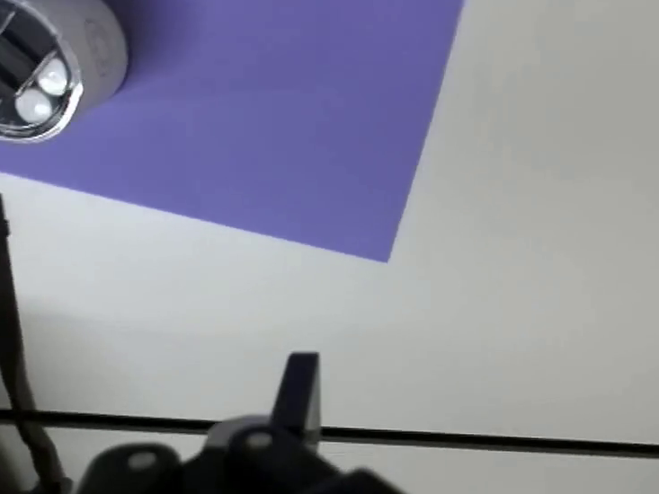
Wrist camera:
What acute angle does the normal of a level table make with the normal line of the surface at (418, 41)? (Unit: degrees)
1
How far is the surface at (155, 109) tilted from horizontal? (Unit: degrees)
0
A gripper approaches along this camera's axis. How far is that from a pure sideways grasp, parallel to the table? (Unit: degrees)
65
